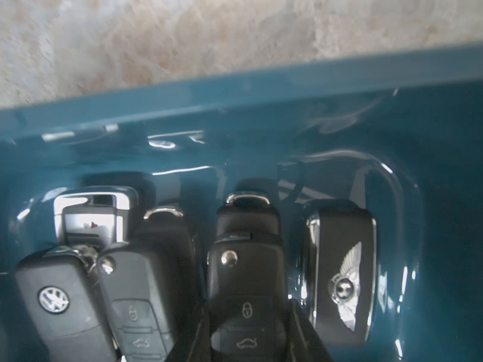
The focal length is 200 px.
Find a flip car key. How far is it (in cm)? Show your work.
Location: (55, 278)
Endpoints: (29, 315), (96, 302)
Size in the image = sqrt((96 - 29)^2 + (315 - 302)^2) = 68 px
Real size: about 3.3 cm
Depth = focal length * real size / size in the image = 200 * 3.3 / 68 = 9.7 cm
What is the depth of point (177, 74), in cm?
10.4
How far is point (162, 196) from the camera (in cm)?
11.0
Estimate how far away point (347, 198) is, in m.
0.105
